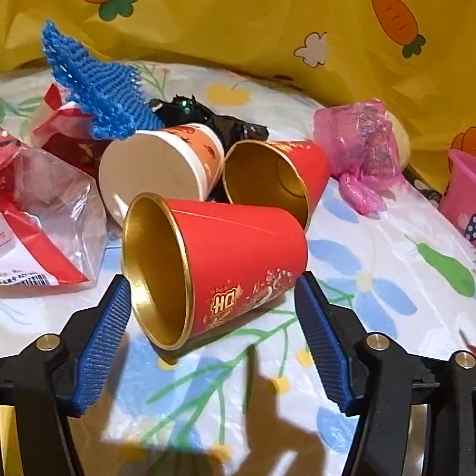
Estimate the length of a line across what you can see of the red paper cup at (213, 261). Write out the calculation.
Real span: about 5.8 cm
Edges: (205, 331), (220, 203)
Span in pixels = sqrt((220 - 205)^2 + (331 - 203)^2) = 129 px
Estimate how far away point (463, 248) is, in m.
0.288
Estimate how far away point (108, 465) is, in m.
0.095
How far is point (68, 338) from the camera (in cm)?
7.7
